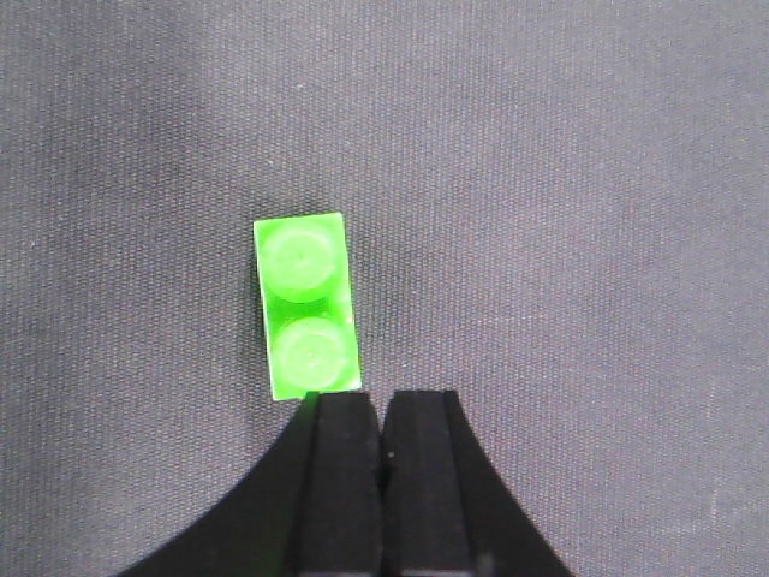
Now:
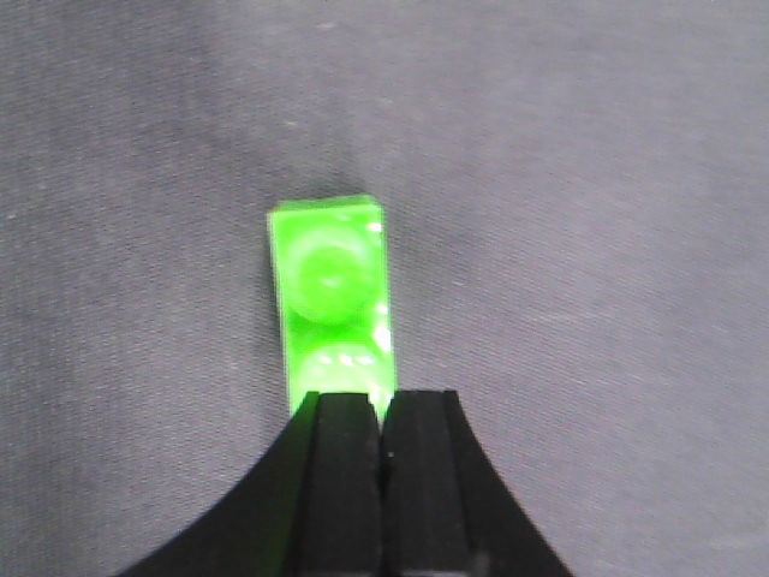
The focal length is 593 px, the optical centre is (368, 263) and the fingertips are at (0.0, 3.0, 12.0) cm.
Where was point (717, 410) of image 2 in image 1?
[649, 401]
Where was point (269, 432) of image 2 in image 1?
[251, 433]
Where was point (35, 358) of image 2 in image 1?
[45, 369]
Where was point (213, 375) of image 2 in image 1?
[201, 381]
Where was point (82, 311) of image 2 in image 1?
[88, 326]
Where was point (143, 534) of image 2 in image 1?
[135, 538]
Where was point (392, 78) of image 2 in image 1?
[352, 125]
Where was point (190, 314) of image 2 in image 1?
[183, 325]
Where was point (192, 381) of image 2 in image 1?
[183, 387]
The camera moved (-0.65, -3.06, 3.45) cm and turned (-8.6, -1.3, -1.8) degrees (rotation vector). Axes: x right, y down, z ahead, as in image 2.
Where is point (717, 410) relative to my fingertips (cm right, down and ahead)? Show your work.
In image 1: (649, 401)
Lens distortion: small
With the camera's turn undone = (649, 401) rotated by (8.6, 1.3, 1.8) degrees = (656, 319)
Shift in y = 319 - 410 = -91 px
Pixels from centre = 319 - 263 = 56 px
Depth = (focal length * move down - pixels from centre * move ahead) / shift = (593 * (-3.06) - 56 * 3.45) / (-91) = (-1814.58 - 193.2) / (-91) = -2007.78 / (-91) = 22.1 cm
Right of the camera = (x - centre x) * depth / focal length = (717 - 368) * 22.1 / 593 = 13.0 cm
Down from the camera = (y - centre y) * depth / focal length = (410 - 263) * 22.1 / 593 = 5.5 cm
Offset = (right, down, depth) - fingertips = (13.0, 5.5, 22.1) - (0.0, 3.0, 12.0) = (13.0, 2.5, 10.1) cm
Between the fingers? no
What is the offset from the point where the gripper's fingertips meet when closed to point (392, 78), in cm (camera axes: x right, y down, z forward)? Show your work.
In image 1: (352, 125)
Lens distortion: small
With the camera's turn undone = (352, 125) rotated by (8.6, 1.3, 1.8) degrees = (371, 27)
Shift in y = 27 - 78 = -51 px
Pixels from centre = 27 - 263 = -236 px
Depth = (focal length * move down - pixels from centre * move ahead) / shift = (593 * (-3.06) - (-236) * 3.45) / (-51) = (-1814.58 - (-814.2)) / (-51) = -1000.38 / (-51) = 19.6 cm
Right of the camera = (x - centre x) * depth / focal length = (392 - 368) * 19.6 / 593 = 0.8 cm
Down from the camera = (y - centre y) * depth / focal length = (78 - 263) * 19.6 / 593 = -6.1 cm
Offset = (right, down, depth) - fingertips = (0.8, -6.1, 19.6) - (0.0, 3.0, 12.0) = (0.8, -9.1, 7.6) cm
Between the fingers? no
